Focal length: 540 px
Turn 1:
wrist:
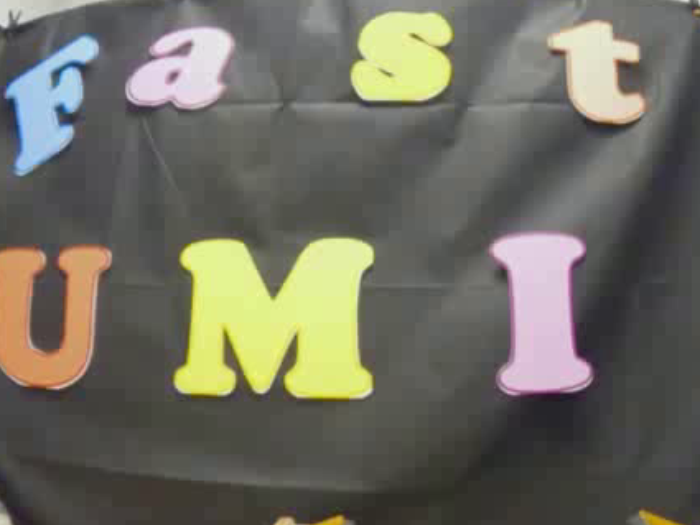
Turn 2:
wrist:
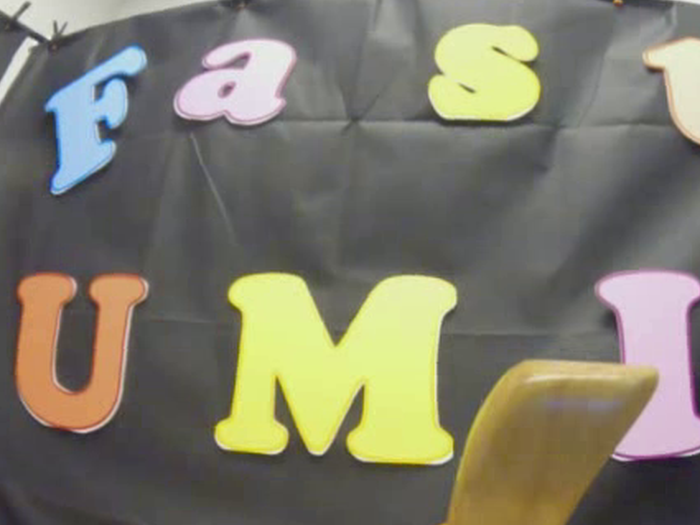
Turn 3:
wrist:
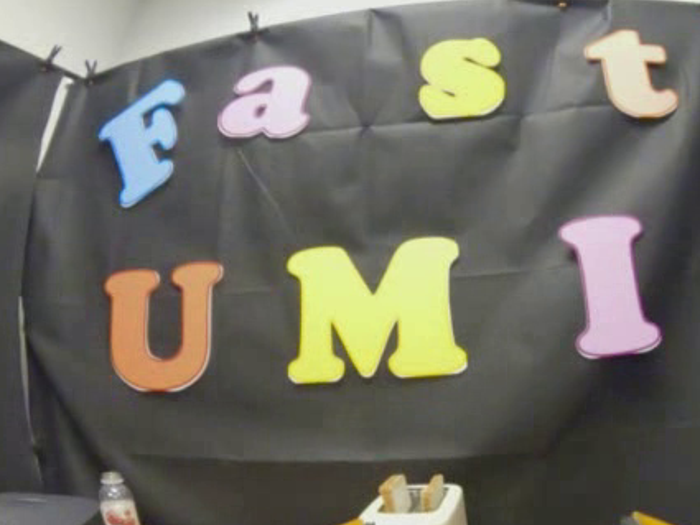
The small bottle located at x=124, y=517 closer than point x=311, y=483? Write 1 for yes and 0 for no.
1
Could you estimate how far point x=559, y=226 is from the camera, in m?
1.001 meters
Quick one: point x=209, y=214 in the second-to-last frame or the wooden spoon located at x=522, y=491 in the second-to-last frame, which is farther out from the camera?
Point x=209, y=214 in the second-to-last frame
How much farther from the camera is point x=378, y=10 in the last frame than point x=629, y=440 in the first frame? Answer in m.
0.504 meters
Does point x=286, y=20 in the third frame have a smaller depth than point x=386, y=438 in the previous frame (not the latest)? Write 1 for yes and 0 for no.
0
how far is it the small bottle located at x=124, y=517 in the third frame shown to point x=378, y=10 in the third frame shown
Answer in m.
1.424 meters
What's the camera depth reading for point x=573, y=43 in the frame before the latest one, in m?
0.904 meters
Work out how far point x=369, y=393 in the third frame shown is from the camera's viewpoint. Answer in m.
0.989 meters
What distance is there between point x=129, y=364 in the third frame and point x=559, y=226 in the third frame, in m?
0.984 meters
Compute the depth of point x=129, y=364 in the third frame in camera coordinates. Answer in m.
1.102 meters
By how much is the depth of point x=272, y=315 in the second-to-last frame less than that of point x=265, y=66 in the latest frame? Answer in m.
0.507 meters
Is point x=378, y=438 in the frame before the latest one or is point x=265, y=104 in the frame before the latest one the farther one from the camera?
Point x=265, y=104 in the frame before the latest one
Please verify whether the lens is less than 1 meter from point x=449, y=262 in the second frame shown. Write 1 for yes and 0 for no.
1
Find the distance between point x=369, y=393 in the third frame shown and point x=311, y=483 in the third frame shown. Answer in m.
0.232 meters
